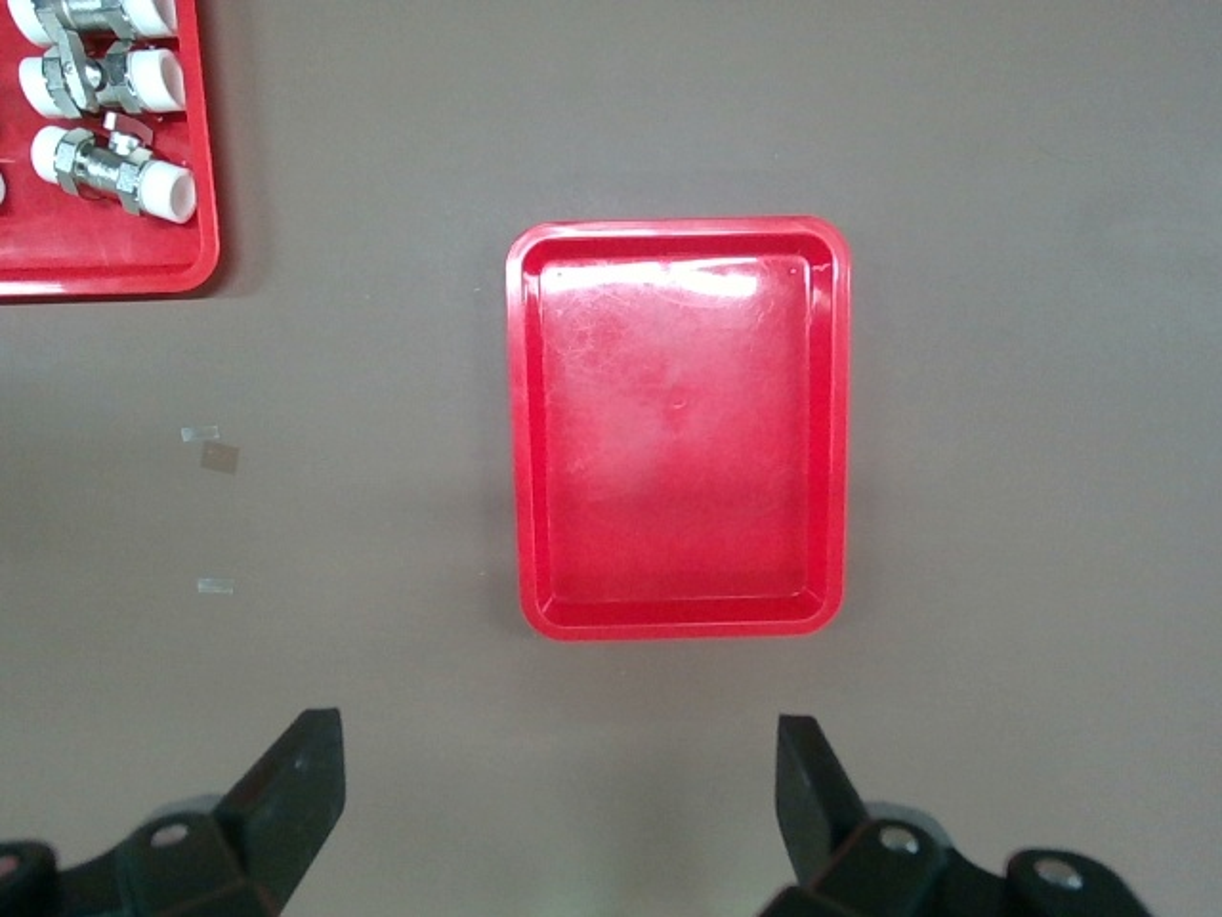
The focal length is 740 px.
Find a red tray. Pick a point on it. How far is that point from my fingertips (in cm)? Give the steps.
Where the fingertips would meet: at (567, 730), depth ≈ 16.4 cm
Red tray: at (680, 344), depth ≈ 59.7 cm
Forward = object depth − fingertip depth = 59.7 − 16.4 = 43.3 cm
Right of the fingertips ≈ 6.3 cm
Down from the fingertips ≈ -15.4 cm
Distance = √(forward² + right² + down²) = √(43.3² + 6.3² + (-15.4)²) = 46.4 cm
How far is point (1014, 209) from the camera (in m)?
0.582
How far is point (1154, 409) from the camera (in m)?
0.606
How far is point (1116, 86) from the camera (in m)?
0.568
